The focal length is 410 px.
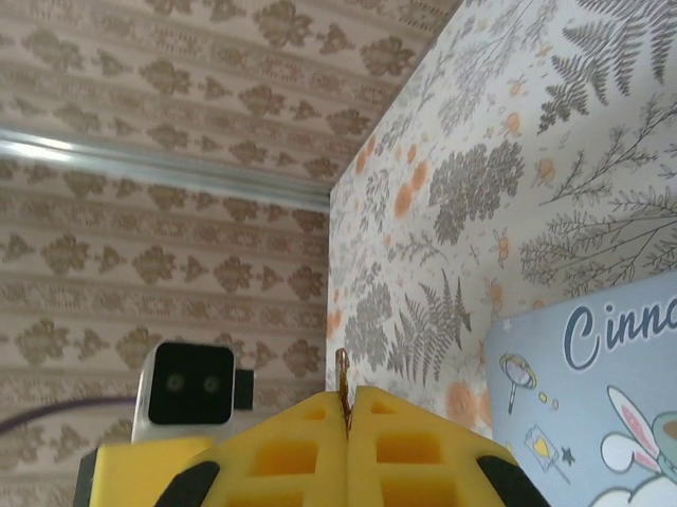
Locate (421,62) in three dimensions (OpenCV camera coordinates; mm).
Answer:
(94, -223, 481)

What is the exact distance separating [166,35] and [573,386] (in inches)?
22.32

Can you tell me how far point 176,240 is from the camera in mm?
740

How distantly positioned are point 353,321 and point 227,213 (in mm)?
358

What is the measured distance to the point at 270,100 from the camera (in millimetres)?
616

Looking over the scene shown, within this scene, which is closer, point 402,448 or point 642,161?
point 402,448

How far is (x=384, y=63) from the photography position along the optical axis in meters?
0.543

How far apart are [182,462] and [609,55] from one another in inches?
11.71

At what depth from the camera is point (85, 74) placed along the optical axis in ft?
1.869

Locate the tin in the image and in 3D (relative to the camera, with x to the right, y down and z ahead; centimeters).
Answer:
(592, 412), at (8.7, 5.5, 14.2)

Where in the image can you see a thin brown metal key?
(344, 378)

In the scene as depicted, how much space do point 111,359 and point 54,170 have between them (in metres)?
0.345

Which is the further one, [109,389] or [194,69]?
[109,389]

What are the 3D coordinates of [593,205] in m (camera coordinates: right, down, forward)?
(0.147, -0.028, 0.239)

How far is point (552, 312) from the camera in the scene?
6.44 inches

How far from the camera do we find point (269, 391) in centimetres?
70.9

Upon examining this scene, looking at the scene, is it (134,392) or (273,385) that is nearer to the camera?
(134,392)

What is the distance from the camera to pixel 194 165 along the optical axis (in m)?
0.763

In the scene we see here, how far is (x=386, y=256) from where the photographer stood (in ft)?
1.649
